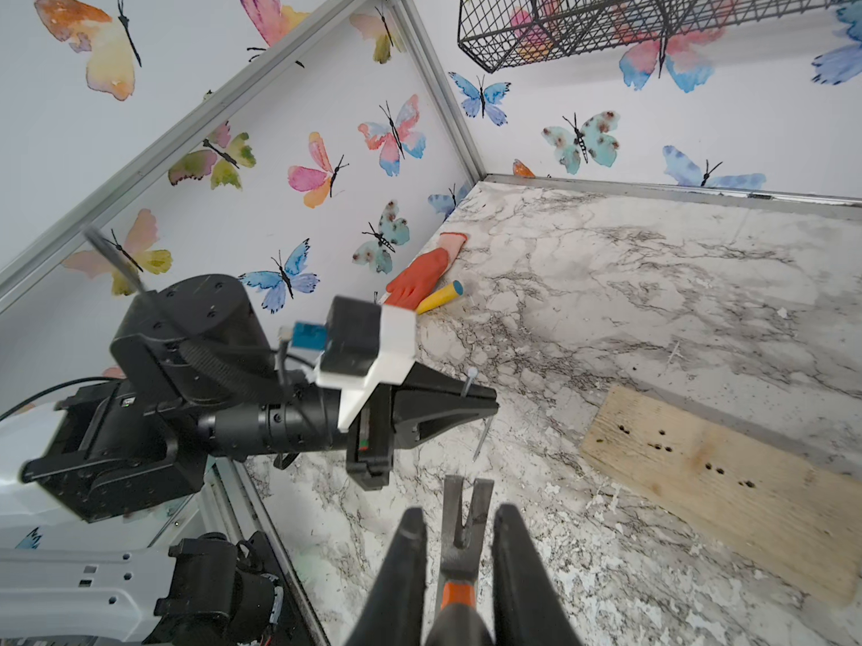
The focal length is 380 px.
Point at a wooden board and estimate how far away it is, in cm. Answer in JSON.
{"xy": [783, 509], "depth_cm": 29.6}
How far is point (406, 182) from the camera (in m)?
0.809
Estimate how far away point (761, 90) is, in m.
0.460
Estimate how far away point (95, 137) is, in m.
0.499
